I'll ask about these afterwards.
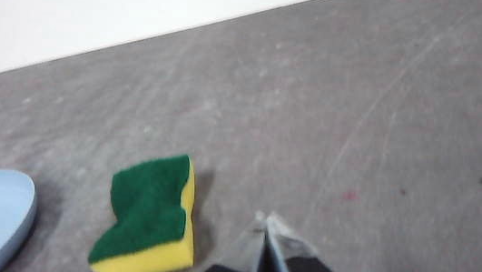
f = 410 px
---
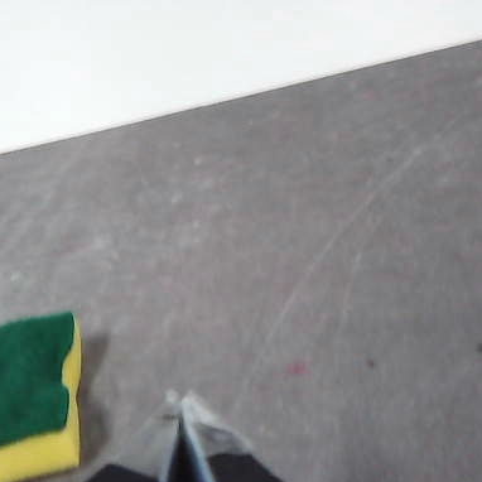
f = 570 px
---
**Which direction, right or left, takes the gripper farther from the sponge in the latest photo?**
right

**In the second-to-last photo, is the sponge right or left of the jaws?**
left

